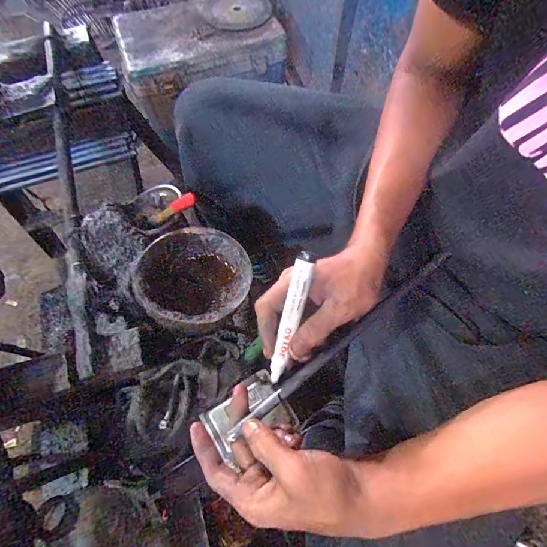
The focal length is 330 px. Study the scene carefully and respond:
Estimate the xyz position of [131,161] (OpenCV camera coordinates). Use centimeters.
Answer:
(-22.0, -17.4, 51.7)

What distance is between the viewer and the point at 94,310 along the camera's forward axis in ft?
1.10

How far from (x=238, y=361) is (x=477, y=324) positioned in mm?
251

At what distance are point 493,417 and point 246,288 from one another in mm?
260

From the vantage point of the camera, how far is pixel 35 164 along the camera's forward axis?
487mm

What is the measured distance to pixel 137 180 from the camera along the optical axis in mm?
539

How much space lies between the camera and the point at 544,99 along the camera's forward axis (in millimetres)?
206

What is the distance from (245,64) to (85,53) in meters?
0.61

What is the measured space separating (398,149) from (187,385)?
32.9 cm

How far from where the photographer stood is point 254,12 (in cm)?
101.7

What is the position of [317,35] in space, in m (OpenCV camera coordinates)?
(0.134, -0.724, 1.014)

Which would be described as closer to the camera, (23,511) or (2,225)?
(23,511)

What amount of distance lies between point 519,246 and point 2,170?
659 millimetres

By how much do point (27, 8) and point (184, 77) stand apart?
1.35 metres

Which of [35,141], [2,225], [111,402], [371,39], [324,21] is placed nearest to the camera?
[111,402]

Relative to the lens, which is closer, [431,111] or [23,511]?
[23,511]

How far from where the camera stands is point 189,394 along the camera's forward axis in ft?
1.13

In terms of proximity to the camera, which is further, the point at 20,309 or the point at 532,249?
the point at 20,309

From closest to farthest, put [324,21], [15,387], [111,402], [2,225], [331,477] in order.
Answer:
[331,477] < [15,387] < [111,402] < [324,21] < [2,225]

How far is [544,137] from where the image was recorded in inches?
8.78

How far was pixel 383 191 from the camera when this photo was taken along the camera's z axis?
33.8 cm

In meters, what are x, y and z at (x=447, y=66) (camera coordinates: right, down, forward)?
(0.162, -0.193, 0.311)

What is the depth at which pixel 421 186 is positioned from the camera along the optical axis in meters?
0.36
